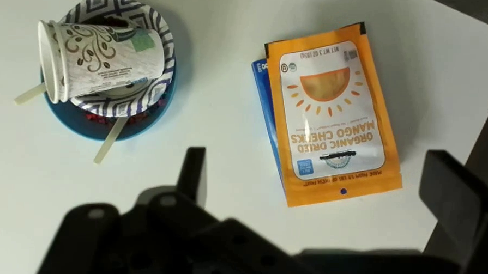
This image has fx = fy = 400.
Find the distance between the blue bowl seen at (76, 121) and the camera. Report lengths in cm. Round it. 50 centimeters
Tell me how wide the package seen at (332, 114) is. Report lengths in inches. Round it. 5 inches
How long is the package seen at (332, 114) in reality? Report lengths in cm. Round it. 21 centimeters
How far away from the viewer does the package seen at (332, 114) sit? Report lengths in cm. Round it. 49 centimeters
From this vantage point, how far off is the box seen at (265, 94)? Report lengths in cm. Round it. 52 centimeters
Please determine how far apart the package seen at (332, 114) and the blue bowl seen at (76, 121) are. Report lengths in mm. 320 millimeters
